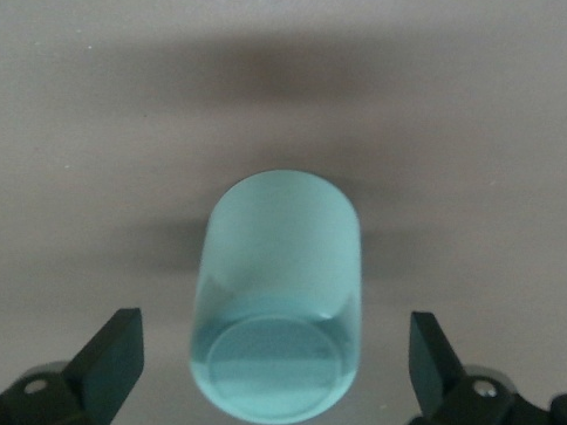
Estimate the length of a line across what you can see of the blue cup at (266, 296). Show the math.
Real size ≈ 5.7 cm
Opposite edges: (197, 292), (360, 302)
Apparent size = √((360 − 197)² + (302 − 292)²) = 163 px
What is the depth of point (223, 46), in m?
0.192
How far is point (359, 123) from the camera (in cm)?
20.5
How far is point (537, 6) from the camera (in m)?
0.190
